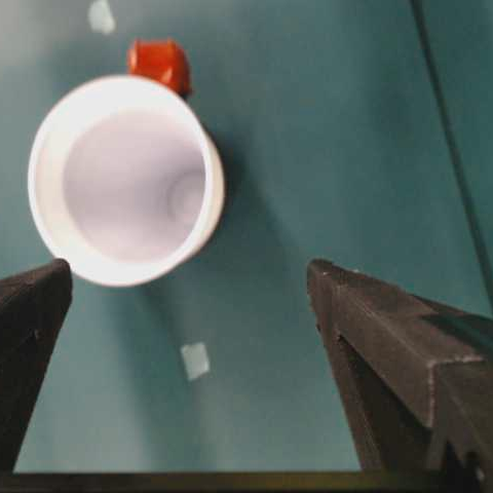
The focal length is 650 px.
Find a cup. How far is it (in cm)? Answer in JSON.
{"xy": [125, 185], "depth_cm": 29.6}
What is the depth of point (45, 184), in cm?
26.0
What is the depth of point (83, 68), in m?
0.331
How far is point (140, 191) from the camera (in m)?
0.305
